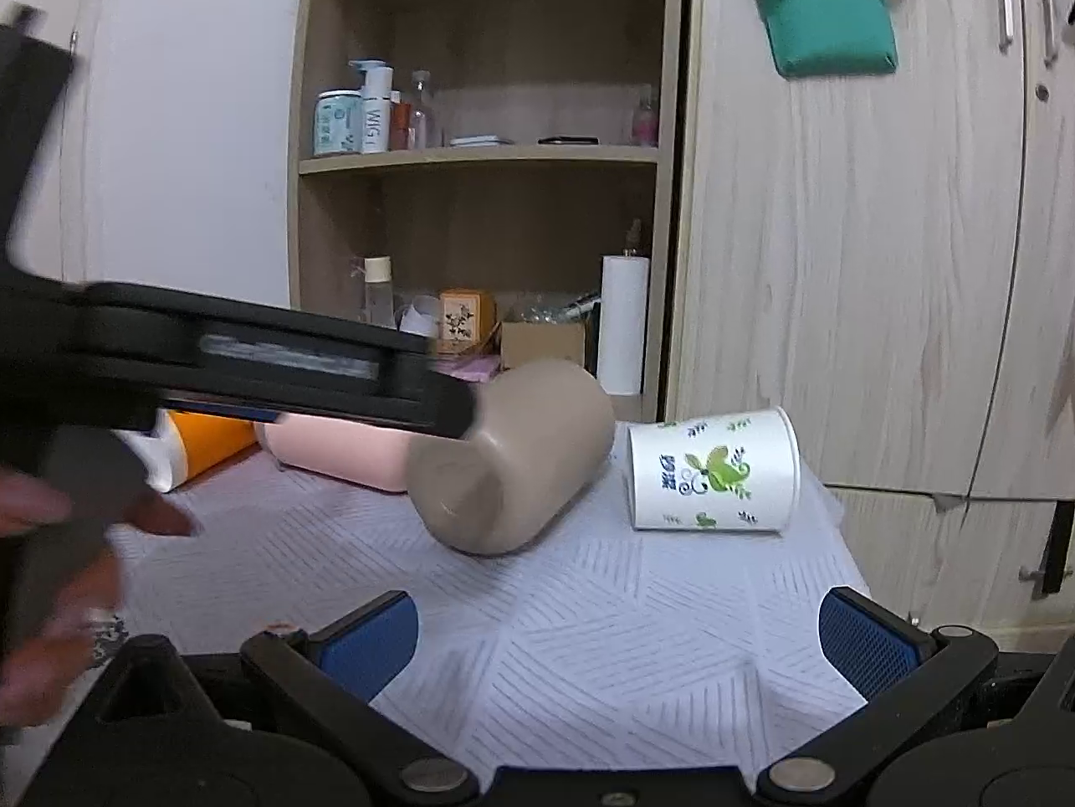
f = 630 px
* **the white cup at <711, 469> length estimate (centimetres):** 9
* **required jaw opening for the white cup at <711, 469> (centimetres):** 6
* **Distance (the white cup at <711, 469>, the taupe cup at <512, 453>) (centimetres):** 10
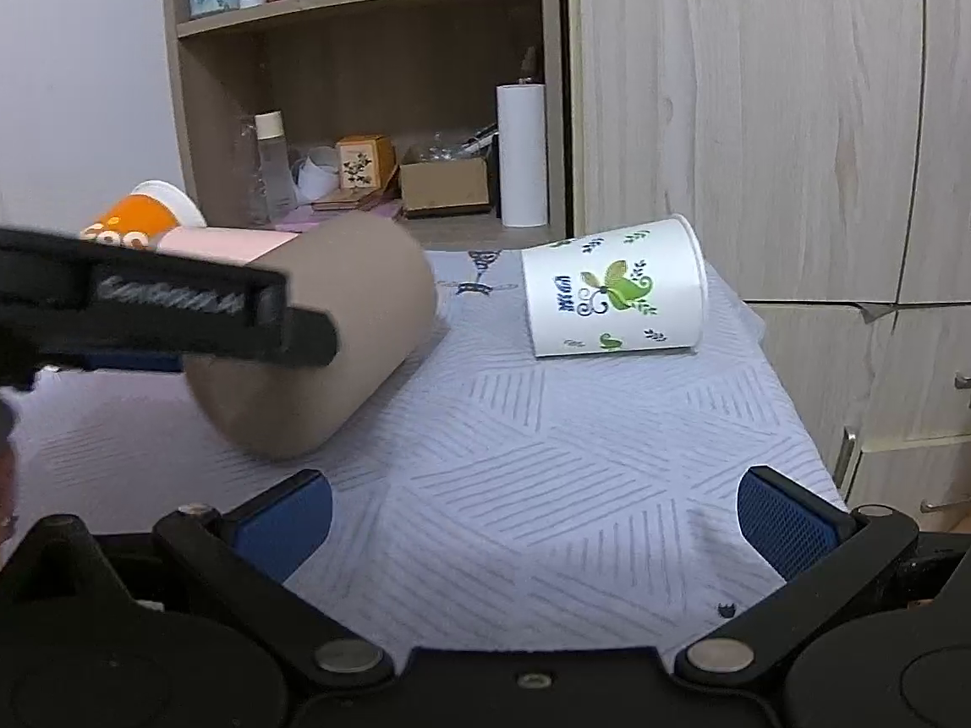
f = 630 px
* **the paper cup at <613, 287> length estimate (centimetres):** 9
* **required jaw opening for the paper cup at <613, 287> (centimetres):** 6
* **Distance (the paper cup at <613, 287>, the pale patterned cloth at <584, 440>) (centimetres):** 7
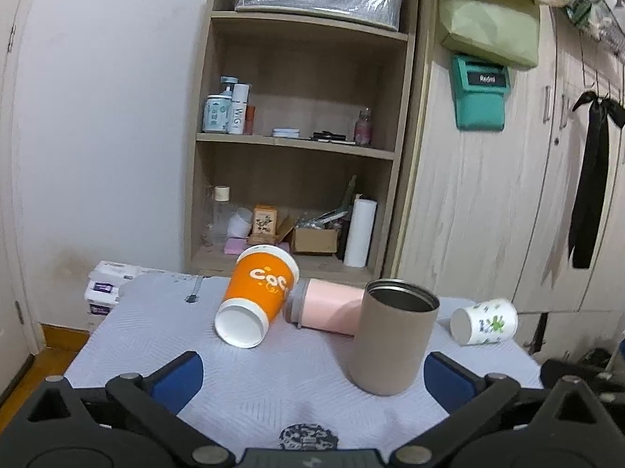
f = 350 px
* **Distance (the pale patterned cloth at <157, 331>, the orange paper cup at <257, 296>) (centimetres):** 14
